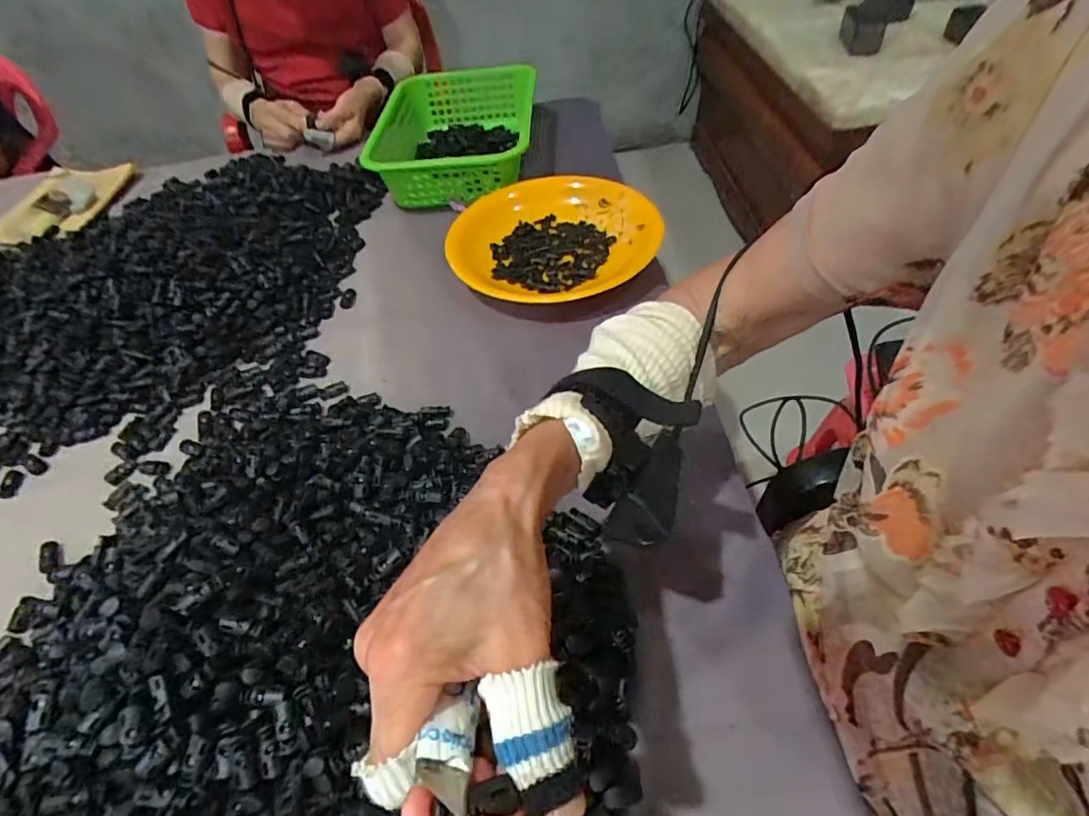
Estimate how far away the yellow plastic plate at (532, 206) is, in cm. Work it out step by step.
Edge pixels: (444, 239), (664, 239)
Real span: about 25.5 cm
Apparent span = 664 - 444 = 220 px
Focal length: about 540 px
Depth = focal length * real span / apparent span = 540 * 25.5 / 220 = 62.6 cm
